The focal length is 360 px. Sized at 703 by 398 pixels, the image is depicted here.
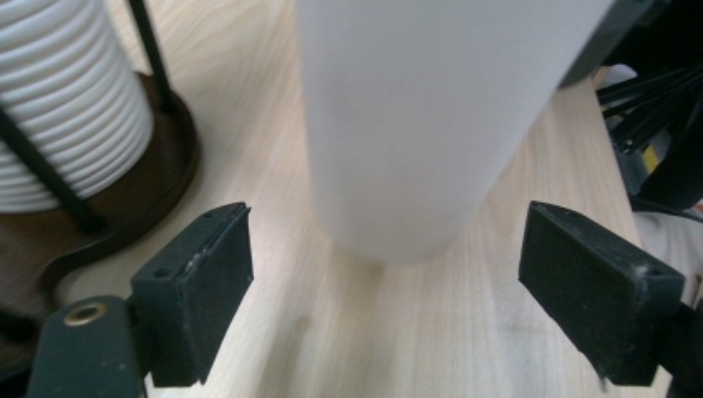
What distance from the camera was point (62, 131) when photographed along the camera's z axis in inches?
4.50

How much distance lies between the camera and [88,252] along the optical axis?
0.128 meters

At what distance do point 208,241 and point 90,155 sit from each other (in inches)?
3.34

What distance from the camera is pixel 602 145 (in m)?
0.219

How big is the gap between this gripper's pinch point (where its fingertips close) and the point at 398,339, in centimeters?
5.0

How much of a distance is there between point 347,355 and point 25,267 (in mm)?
113

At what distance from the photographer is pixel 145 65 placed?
7.80 inches

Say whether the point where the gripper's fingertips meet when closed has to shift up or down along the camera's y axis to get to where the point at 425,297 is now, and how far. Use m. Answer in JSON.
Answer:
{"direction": "down", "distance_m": 0.032}

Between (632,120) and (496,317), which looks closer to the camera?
(496,317)

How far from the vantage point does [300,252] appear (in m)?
0.148

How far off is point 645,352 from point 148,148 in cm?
17.3

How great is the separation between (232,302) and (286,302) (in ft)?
0.170

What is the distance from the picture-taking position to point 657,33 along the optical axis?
1.061 metres

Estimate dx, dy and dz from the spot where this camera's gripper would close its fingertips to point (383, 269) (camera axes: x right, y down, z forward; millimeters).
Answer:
(4, 22, 36)

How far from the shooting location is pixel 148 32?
136 millimetres

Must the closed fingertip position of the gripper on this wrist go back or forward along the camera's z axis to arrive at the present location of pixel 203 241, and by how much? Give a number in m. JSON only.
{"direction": "back", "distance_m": 0.039}

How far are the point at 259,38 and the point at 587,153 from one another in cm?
21.4

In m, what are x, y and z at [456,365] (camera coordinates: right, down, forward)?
(0.039, 0.061, 0.132)

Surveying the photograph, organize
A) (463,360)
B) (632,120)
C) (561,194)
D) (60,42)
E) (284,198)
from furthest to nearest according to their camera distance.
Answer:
(632,120), (561,194), (284,198), (463,360), (60,42)

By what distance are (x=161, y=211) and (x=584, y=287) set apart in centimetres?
14.3

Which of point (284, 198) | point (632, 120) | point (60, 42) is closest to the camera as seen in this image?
point (60, 42)

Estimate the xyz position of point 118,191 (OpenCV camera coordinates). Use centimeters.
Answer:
(-9.1, -0.3, 14.0)

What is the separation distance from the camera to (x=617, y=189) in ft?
0.644

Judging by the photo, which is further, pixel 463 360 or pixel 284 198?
pixel 284 198

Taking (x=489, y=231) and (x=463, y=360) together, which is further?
(x=489, y=231)

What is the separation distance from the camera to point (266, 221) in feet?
0.506

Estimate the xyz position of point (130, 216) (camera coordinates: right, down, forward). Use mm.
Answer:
(-84, 7, 135)
